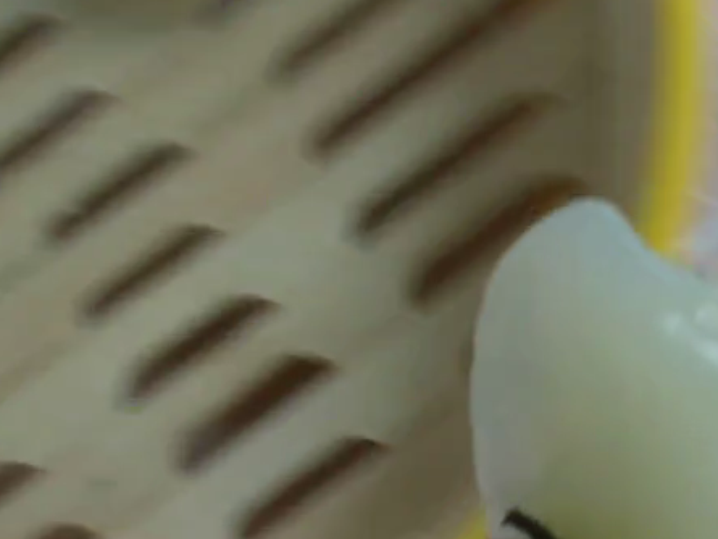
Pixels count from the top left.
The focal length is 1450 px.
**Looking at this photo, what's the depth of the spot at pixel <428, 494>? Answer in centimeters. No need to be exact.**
~24 cm.

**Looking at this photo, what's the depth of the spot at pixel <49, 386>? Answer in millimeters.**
~236 mm.

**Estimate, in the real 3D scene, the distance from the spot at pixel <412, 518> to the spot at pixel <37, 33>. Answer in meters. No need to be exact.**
~0.10 m.

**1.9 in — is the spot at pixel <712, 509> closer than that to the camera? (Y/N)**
N.

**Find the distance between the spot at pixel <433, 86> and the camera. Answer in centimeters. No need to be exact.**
~25 cm.

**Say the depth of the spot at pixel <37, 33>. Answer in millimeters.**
~240 mm.

